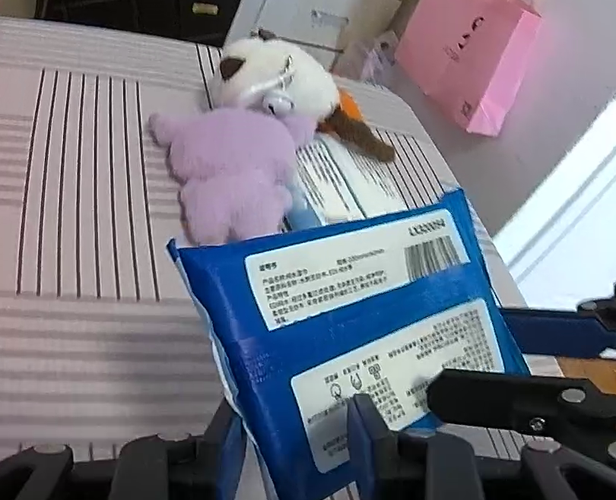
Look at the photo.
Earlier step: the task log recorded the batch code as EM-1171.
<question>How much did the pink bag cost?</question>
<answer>I can't tell the pink bag's price from the photo.</answer>
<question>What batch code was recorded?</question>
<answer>The recorded batch code was EM-1171.</answer>
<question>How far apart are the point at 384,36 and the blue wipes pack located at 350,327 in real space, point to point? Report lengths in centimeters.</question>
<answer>129.9 centimetres.</answer>
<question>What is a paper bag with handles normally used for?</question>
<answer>It is normally used for carrying shopping or gifts.</answer>
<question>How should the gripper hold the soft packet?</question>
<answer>Grip it gently but firmly around its middle so it doesn't slip or burst.</answer>
